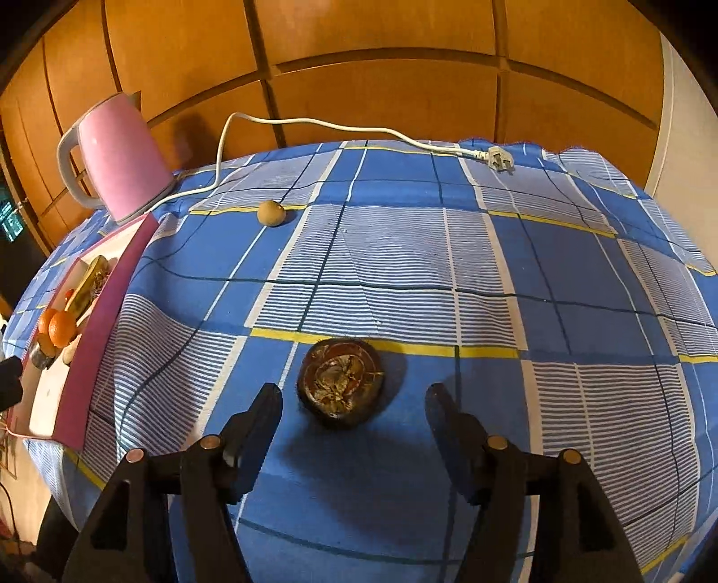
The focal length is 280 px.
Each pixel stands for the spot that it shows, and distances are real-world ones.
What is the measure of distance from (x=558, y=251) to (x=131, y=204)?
59.0 cm

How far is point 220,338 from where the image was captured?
16.9 centimetres

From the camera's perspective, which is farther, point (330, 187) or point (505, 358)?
point (330, 187)

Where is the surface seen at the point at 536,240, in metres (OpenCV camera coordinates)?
(0.161, -0.064, 0.198)

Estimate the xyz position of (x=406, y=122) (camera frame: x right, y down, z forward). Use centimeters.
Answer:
(8.8, -31.2, 36.6)

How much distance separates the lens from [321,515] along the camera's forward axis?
0.314ft

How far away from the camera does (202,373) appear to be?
15.0 cm

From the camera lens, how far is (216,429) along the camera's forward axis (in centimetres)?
12.5

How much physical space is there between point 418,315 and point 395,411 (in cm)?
6.2

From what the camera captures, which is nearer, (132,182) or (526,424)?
(526,424)

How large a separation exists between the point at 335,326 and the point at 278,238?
0.385 feet

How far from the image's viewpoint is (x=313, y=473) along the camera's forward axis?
0.361ft

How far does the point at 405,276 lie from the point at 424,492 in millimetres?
135

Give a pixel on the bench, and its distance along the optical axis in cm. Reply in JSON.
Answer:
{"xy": [448, 251], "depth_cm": 19.8}

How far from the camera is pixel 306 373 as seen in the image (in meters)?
0.121

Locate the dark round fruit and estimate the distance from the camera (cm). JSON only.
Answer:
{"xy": [341, 386], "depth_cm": 11.7}

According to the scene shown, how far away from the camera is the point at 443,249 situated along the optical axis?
0.657ft

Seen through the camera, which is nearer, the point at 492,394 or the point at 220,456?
the point at 220,456

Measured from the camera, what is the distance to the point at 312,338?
16.1 centimetres
